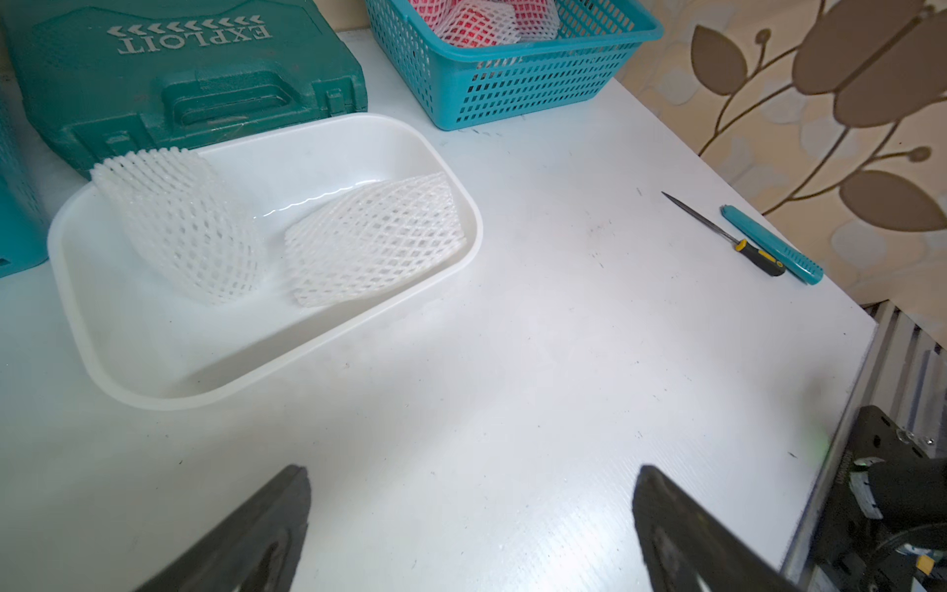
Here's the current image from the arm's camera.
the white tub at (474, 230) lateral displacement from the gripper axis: 0.2cm to the right
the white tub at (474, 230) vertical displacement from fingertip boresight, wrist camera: 1.2cm up
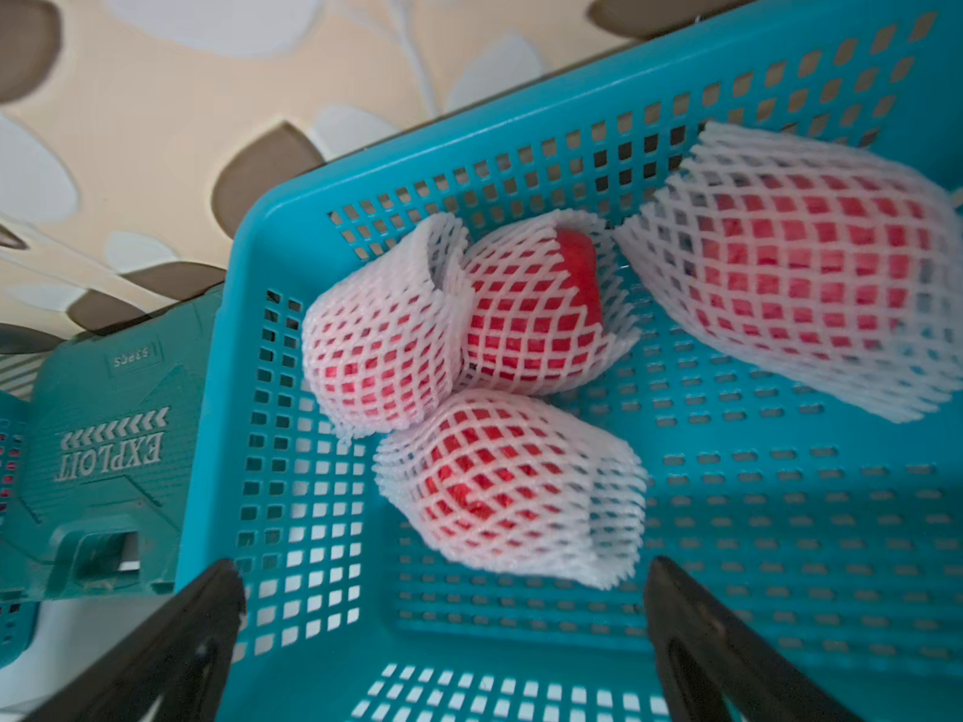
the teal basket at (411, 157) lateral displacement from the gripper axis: 1.3cm to the left
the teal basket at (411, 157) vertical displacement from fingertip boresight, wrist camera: 8.0cm up
